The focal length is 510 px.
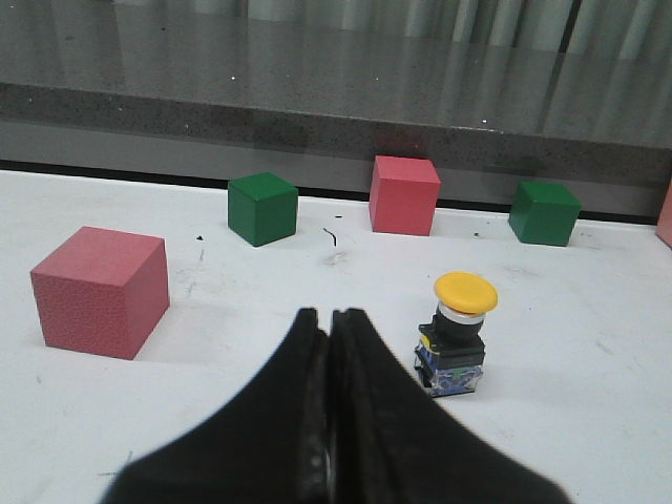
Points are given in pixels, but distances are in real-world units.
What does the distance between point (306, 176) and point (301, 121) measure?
2.61 inches

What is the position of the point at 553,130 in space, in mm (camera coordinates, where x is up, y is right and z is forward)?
(106, 236, 563)

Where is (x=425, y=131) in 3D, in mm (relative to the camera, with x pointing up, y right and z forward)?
(102, 93, 541)

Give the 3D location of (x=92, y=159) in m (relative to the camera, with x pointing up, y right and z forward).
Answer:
(0.076, -0.265, 0.565)

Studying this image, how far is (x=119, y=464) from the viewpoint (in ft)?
0.88

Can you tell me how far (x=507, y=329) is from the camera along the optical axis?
40.3 cm

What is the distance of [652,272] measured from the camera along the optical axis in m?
0.51

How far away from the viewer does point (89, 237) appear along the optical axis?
350 mm

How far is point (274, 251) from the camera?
0.47 metres

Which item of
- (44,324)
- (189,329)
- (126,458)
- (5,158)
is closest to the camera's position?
(126,458)

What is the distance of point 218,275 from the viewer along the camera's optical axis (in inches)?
16.82

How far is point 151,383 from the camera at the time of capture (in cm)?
31.9

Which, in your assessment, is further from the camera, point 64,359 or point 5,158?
point 5,158

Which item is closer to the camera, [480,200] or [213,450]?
[213,450]

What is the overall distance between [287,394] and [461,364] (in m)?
0.27

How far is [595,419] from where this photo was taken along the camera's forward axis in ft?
1.08

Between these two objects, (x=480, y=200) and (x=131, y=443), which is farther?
(x=480, y=200)

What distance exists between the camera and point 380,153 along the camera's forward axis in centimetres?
55.7

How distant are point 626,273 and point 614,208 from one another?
0.409 feet

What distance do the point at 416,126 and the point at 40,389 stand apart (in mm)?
401

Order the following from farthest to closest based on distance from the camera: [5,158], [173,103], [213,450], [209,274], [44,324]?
1. [5,158]
2. [173,103]
3. [209,274]
4. [44,324]
5. [213,450]

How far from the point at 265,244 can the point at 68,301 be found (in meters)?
0.19

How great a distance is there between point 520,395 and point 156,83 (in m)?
0.48
